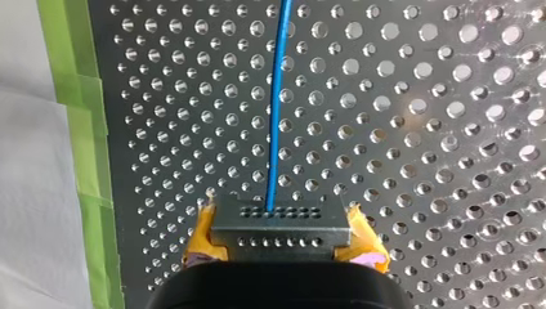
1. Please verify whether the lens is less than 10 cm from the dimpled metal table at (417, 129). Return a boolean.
false
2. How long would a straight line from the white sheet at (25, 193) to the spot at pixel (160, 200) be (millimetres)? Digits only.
181
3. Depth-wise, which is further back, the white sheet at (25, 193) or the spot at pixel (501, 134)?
white sheet at (25, 193)
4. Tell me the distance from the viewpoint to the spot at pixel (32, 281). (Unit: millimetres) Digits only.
461
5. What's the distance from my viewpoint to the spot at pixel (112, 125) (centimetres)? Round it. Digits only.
31
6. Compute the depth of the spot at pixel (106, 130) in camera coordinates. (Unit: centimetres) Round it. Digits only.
32
